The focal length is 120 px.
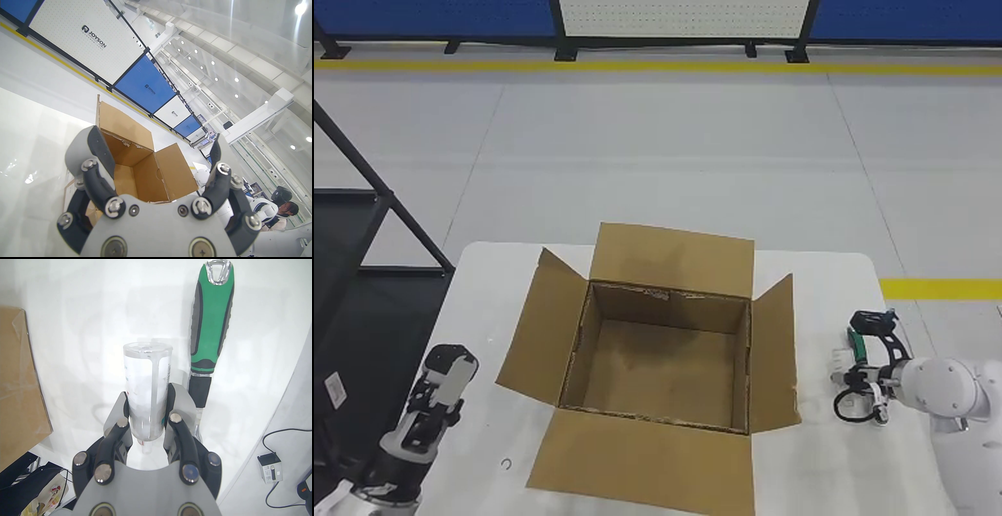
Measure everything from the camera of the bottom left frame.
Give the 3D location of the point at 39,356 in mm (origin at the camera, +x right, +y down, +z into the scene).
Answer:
(-182, -50, 179)

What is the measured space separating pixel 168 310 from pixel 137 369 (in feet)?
0.24

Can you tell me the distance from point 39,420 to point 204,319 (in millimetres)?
303

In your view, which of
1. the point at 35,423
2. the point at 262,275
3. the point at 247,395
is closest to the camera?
the point at 262,275

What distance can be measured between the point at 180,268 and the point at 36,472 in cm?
110.5

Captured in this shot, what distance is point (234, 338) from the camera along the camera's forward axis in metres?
0.11

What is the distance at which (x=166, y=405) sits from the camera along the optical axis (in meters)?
0.11

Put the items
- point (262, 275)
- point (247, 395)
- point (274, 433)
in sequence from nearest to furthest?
point (262, 275), point (247, 395), point (274, 433)

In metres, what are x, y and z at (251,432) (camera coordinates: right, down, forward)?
(0.120, 0.054, 0.141)

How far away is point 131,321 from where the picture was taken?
4.96 inches

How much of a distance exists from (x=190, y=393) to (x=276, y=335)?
96 millimetres

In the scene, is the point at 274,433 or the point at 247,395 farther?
the point at 274,433

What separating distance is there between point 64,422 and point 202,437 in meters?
0.25

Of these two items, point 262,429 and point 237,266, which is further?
point 262,429

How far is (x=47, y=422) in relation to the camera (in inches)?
9.04

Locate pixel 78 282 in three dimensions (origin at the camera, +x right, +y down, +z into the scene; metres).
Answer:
(-0.083, -0.119, 0.121)

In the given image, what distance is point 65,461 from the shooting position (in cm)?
28.7

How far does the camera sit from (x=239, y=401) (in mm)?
131

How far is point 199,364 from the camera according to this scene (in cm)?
10.6

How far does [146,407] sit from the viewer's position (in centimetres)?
10.0

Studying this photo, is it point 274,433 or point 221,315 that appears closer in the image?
point 221,315

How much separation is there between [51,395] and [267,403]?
318 mm

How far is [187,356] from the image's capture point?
126 mm
